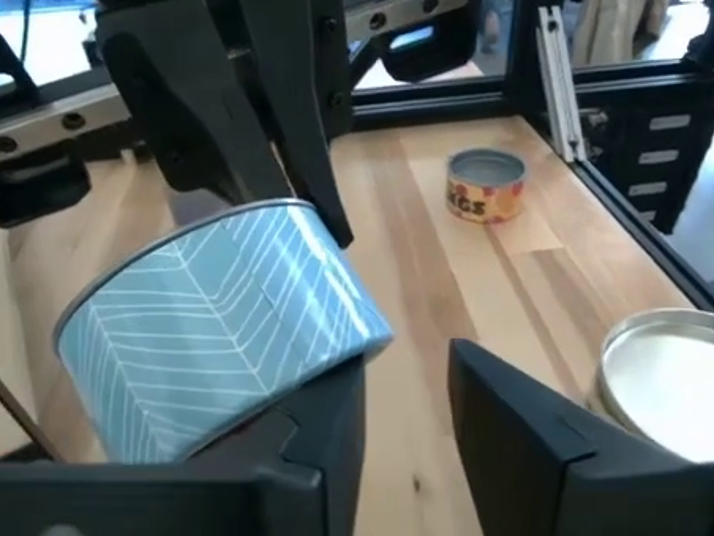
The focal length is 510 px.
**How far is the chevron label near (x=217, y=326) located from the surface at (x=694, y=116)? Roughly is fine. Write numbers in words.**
sixty-four centimetres

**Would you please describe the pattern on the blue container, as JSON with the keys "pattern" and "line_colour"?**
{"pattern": "leaf-like chevron lines", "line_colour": "white"}

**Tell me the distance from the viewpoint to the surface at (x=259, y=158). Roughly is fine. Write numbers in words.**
fourteen centimetres

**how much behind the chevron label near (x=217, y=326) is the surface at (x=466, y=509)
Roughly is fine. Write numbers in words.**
fourteen centimetres

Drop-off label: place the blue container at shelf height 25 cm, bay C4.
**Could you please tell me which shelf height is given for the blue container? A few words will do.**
25 cm

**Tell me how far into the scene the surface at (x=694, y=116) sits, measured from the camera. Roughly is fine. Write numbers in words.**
fifty-six centimetres

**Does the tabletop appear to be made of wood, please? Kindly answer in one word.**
Yes

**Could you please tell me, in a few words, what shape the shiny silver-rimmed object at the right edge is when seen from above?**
Round, like a disc

